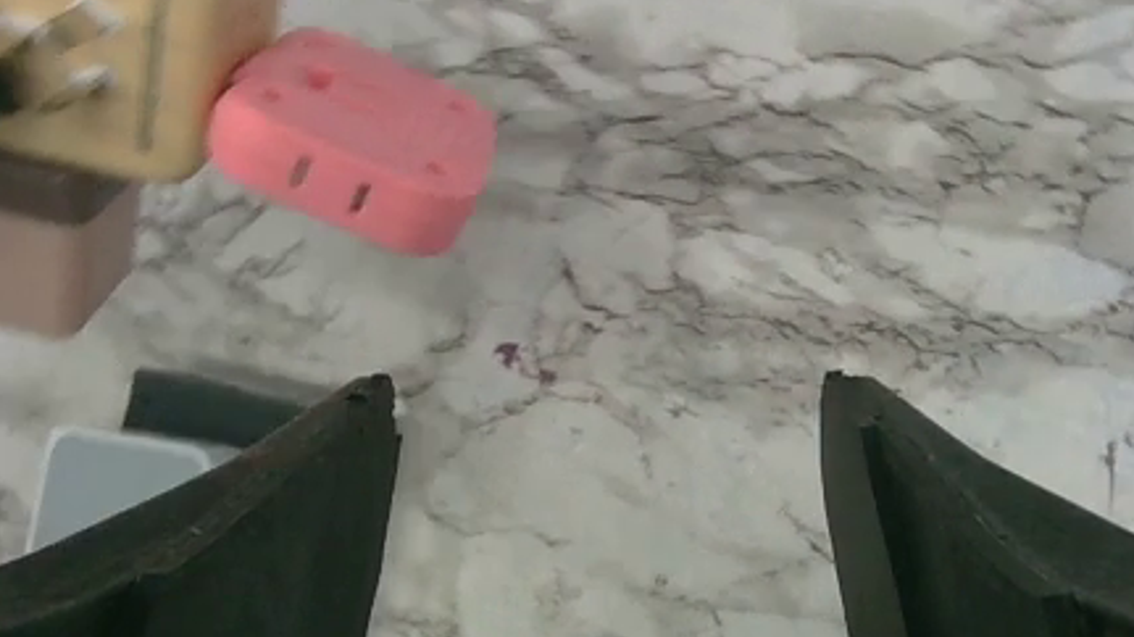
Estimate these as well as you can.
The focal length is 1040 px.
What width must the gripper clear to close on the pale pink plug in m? 0.055
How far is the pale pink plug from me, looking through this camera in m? 0.211
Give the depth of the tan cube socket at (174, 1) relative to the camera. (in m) 0.200
